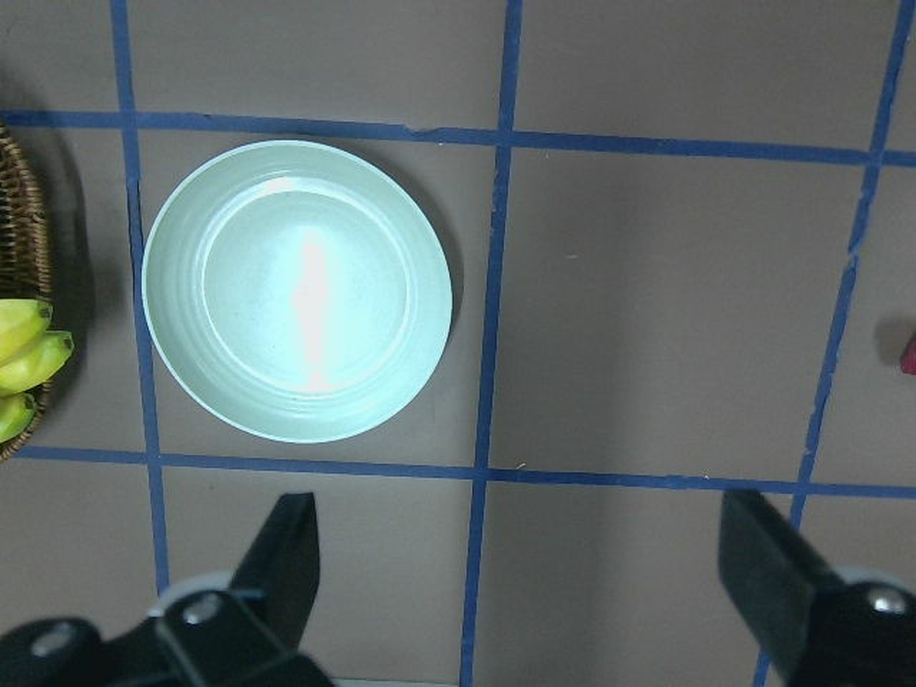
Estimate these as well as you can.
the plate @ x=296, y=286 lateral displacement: Left 13.4 cm
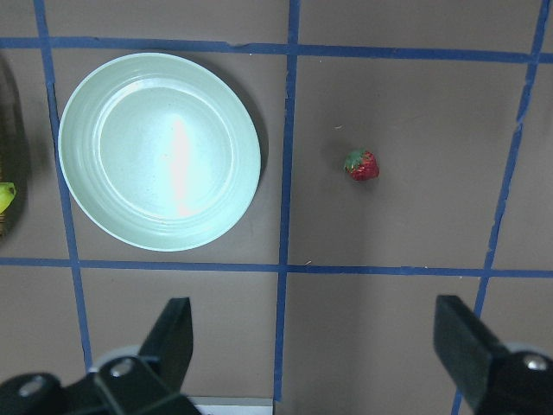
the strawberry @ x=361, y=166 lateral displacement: Right 6.1 cm
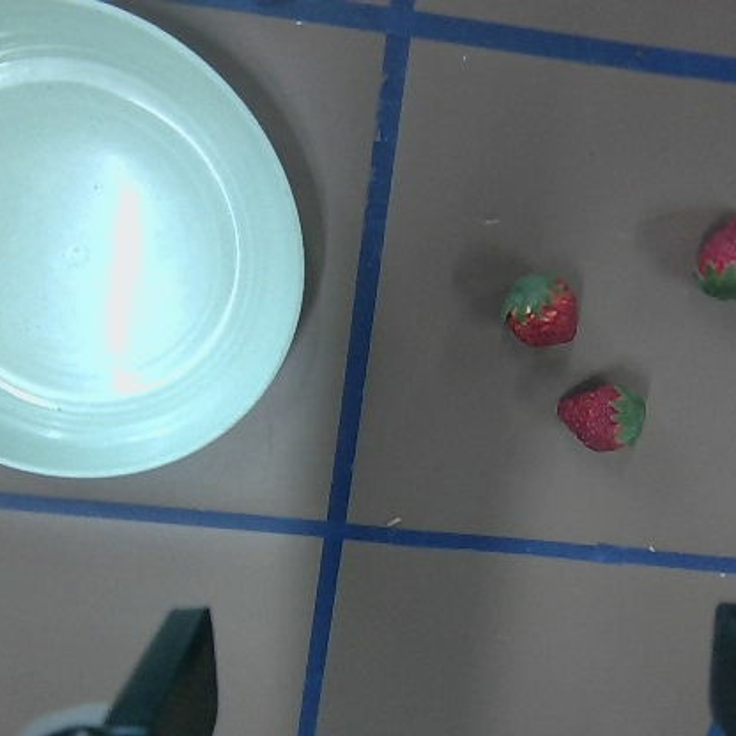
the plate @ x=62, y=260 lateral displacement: Left 16.3 cm
